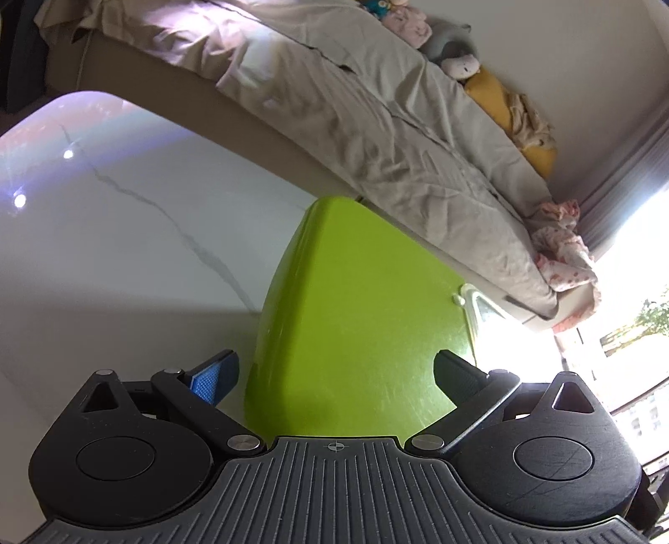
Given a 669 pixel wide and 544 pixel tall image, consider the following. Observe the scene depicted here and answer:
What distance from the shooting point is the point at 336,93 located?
0.816 meters

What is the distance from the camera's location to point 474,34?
1.110 m

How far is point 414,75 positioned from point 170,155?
1232 millimetres

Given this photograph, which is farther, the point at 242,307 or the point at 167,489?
the point at 242,307

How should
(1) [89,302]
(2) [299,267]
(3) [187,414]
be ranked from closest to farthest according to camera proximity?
(3) [187,414], (2) [299,267], (1) [89,302]

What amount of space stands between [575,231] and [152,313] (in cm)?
193.7

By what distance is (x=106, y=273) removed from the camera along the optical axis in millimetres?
238

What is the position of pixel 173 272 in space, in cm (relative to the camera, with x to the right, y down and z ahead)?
(-16.3, -0.5, 28.7)

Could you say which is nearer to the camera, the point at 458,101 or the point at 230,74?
the point at 230,74

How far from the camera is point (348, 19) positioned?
99.7 cm

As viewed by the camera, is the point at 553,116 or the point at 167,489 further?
the point at 553,116

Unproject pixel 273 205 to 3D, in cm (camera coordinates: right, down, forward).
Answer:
(-8.8, -10.3, 43.4)

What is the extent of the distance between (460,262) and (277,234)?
33.45 inches

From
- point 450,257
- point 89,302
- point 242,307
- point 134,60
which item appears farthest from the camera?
point 450,257

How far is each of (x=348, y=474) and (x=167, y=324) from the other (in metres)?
0.255

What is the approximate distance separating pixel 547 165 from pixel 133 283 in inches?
78.93

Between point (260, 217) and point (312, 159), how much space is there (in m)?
0.504

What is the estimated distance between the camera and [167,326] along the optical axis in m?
0.253

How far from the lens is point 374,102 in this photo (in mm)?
1018

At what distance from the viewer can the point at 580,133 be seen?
4.381 ft

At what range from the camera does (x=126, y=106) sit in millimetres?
357

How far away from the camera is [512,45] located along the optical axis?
110.1cm

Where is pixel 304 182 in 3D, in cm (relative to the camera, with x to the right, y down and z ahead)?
(-9.1, -28.1, 88.6)
